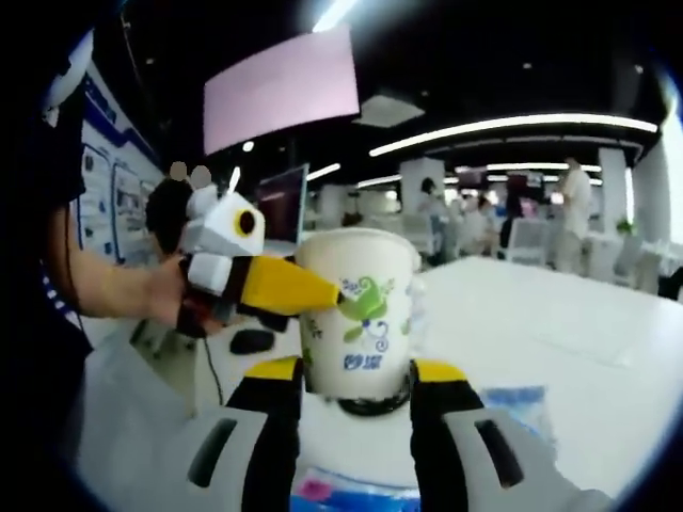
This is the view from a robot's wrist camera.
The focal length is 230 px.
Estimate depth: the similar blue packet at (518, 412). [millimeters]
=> about 179 mm
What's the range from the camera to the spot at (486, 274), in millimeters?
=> about 748 mm
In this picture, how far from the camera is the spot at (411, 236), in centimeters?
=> about 307.0 cm
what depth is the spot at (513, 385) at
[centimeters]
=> about 23.8 cm
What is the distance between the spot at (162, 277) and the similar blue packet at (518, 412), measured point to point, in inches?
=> about 16.5 in
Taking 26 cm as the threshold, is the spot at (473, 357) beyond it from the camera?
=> yes
